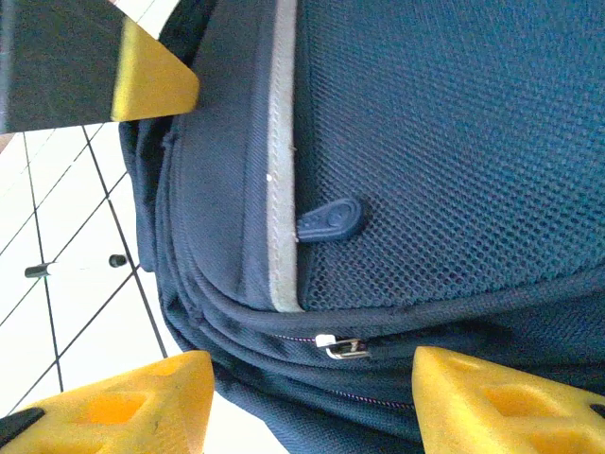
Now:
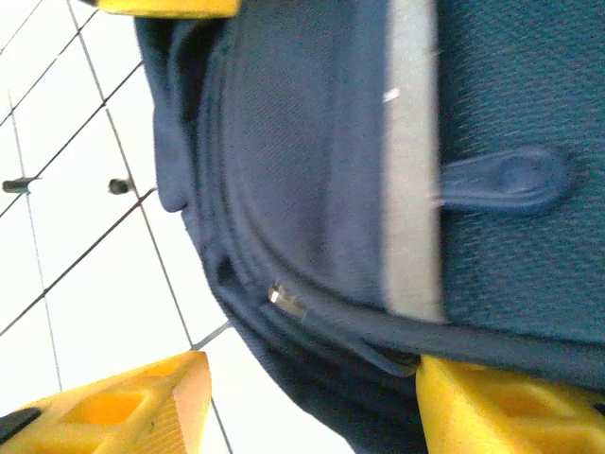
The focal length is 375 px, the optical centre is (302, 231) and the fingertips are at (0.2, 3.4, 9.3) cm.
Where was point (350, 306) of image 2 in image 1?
[252, 312]
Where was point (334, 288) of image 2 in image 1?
[247, 303]
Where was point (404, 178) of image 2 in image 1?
[278, 226]
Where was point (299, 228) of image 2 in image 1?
[226, 268]
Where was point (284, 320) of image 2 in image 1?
[213, 333]
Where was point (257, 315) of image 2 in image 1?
[197, 334]
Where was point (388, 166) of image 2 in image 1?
[270, 220]
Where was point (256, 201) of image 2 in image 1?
[198, 253]
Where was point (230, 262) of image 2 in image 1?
[178, 297]
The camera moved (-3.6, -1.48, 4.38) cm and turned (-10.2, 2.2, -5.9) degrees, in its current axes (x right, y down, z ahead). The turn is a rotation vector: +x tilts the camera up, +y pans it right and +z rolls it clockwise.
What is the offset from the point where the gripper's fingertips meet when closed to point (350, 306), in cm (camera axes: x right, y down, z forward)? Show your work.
Same point in image 1: (252, 312)
Lens distortion: small
Without the rotation = (252, 312) rotated by (10.2, -2.2, 5.9) degrees = (234, 238)
Shift in x = 234 − 350 = -116 px
Pixels from centre = 234 − 302 = -68 px
Depth = (focal length × move right − pixels from centre × move ahead) / shift = (375 × (-3.6) − (-68) × 4.38) / (-116) = (-1350 − (-297.84)) / (-116) = -1052.16 / (-116) = 9.1 cm
Right of the camera = (x − centre x) × depth / focal length = (350 − 302) × 9.1 / 375 = 1.2 cm
Down from the camera = (y − centre y) × depth / focal length = (306 − 231) × 9.1 / 375 = 1.8 cm
From the fingertips = (right, down, depth) − fingertips = (1.2, 1.8, 9.1) − (0.2, 3.4, 9.3) = (1.0, -1.6, -0.2) cm
Would closing now pinch that exact spot? maybe
